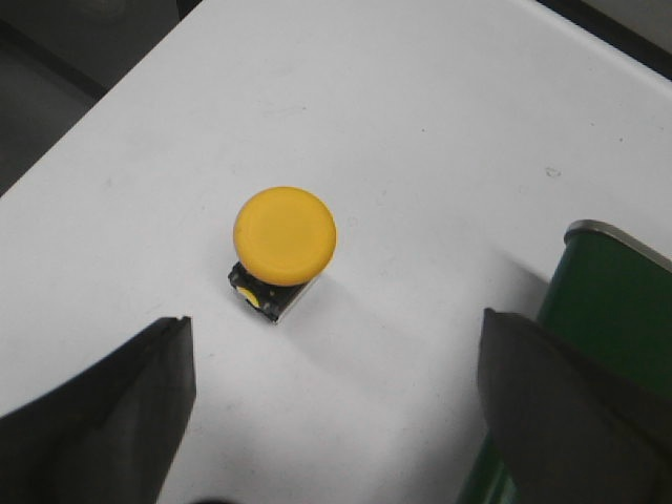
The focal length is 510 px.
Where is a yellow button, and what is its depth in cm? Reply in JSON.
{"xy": [286, 228], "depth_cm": 19.3}
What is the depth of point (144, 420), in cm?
8.8
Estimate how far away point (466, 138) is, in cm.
31.2
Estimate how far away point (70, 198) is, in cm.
26.1
